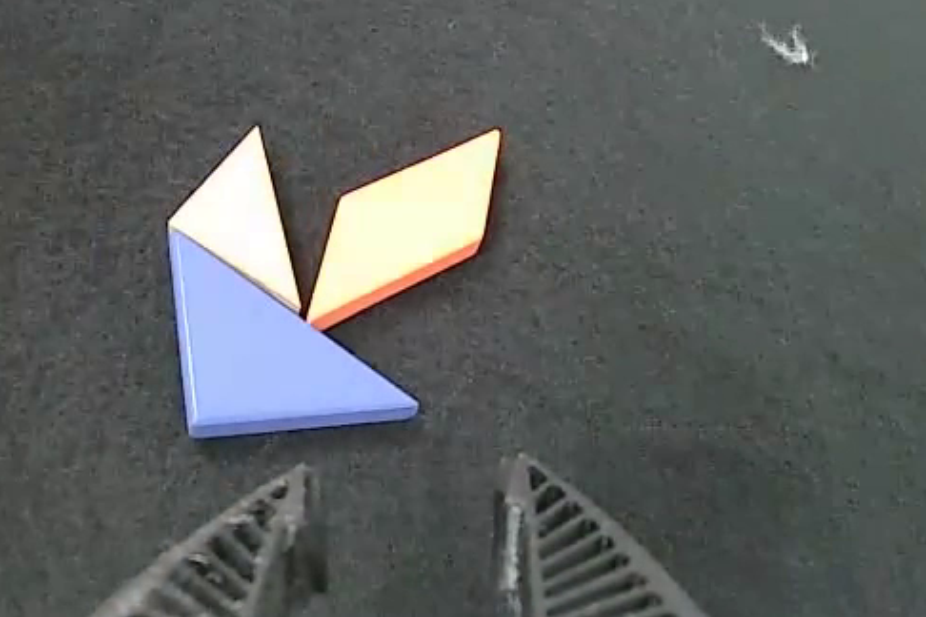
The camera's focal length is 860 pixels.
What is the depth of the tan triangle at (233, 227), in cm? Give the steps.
True size: about 2.1 cm
Edge pixels: (191, 238), (280, 217)
Size in pixels = sqrt((280 - 191)^2 + (238 - 217)^2) = 91 px
Distance from the camera = focal length * true size / size in pixels = 860 * 2.1 / 91 = 19.8 cm
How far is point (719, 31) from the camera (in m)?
0.269
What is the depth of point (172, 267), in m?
0.190
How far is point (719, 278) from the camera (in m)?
0.225
